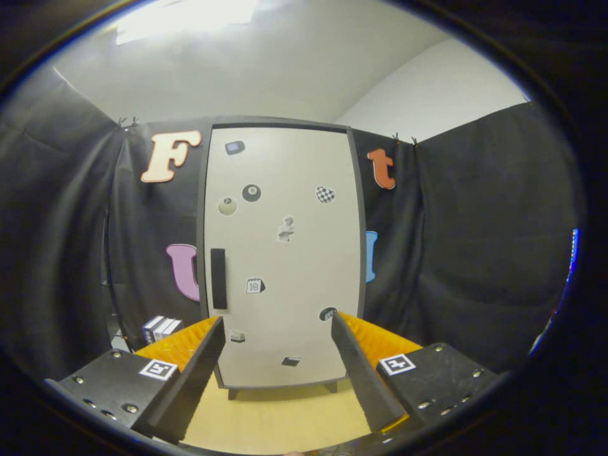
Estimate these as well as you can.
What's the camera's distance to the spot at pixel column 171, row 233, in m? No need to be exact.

About 0.72m from the camera.

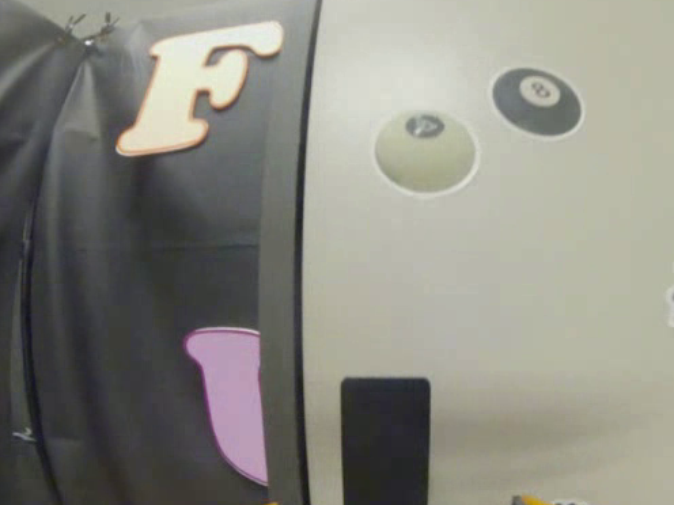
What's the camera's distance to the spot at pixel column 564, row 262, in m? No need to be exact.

About 0.15m from the camera.

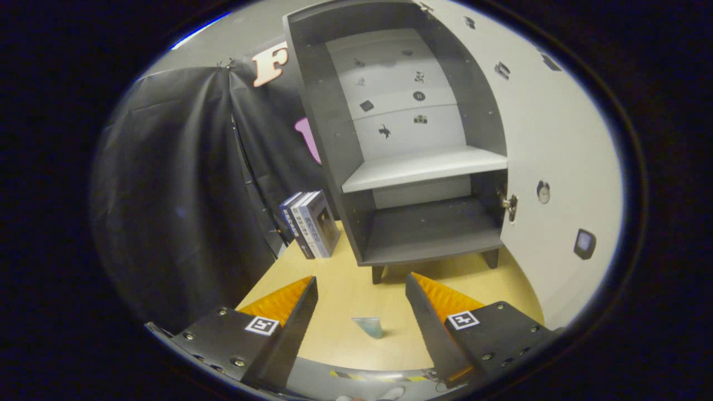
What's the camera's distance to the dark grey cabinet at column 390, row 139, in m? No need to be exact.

About 0.50m from the camera.

